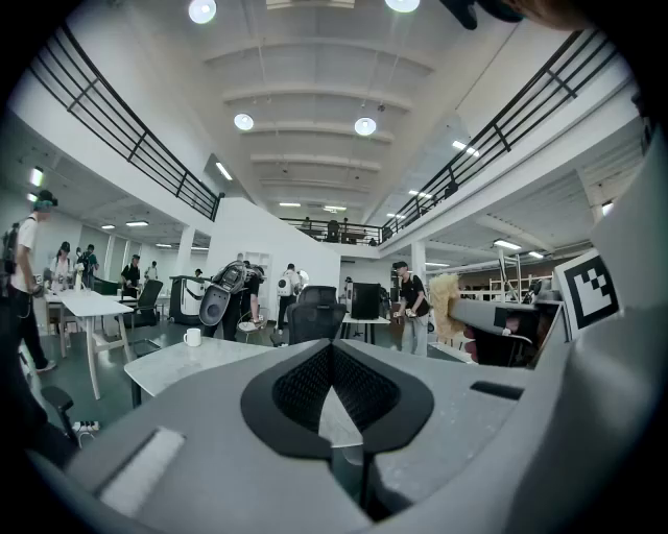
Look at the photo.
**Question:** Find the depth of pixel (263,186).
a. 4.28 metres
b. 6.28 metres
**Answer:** b.

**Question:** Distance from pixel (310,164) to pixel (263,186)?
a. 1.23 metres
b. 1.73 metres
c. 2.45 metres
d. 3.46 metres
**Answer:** c.

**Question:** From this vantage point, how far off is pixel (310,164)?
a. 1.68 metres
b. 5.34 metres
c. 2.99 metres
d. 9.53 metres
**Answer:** b.

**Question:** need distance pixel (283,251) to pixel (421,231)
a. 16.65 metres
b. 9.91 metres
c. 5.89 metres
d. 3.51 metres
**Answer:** d.

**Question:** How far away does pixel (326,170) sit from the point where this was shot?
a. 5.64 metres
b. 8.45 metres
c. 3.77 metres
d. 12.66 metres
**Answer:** a.

